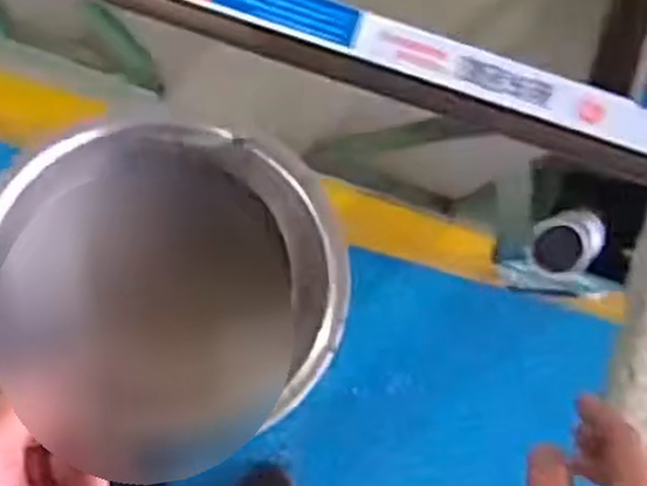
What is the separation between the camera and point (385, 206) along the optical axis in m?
1.353

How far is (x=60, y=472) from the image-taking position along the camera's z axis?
46.0 centimetres

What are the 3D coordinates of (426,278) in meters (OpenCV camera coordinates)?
(0.152, 0.052, 1.359)

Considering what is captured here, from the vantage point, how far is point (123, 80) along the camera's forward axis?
1335 millimetres

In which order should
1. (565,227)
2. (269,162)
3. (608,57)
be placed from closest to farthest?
1. (269,162)
2. (608,57)
3. (565,227)

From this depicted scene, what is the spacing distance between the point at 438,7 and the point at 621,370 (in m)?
1.023

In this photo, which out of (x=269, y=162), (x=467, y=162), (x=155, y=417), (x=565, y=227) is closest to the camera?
(x=155, y=417)

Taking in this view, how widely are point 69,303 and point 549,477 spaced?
29.9cm

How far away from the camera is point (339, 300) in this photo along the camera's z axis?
1.629ft

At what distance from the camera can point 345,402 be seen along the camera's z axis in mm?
1374

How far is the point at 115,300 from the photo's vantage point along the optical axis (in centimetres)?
56.8

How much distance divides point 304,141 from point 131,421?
970 mm

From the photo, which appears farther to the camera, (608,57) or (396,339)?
(396,339)

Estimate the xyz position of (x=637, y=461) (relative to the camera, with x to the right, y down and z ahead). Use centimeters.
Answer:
(17.4, 12.2, 50.8)

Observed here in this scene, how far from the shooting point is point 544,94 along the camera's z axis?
577 mm

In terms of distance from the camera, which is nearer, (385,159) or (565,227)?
(565,227)

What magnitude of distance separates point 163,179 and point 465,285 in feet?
2.708

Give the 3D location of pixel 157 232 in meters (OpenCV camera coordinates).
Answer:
(-0.104, -0.006, 0.571)

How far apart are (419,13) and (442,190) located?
371mm

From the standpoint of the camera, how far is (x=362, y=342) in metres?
1.382

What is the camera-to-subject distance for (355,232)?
4.541ft

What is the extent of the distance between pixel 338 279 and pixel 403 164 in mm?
876
